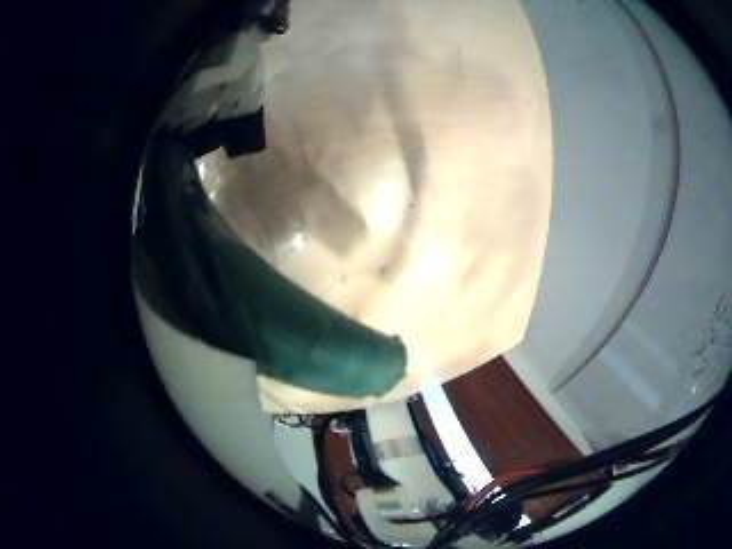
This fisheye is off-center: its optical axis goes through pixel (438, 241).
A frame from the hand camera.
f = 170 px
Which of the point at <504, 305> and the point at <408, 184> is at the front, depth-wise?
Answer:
Pretty sure it's the point at <408, 184>.
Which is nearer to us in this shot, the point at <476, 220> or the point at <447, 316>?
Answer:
It's the point at <476, 220>.
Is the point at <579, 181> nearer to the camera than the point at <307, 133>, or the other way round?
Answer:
The point at <307, 133> is the nearer one.
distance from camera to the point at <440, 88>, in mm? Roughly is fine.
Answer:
Looks like 102mm.
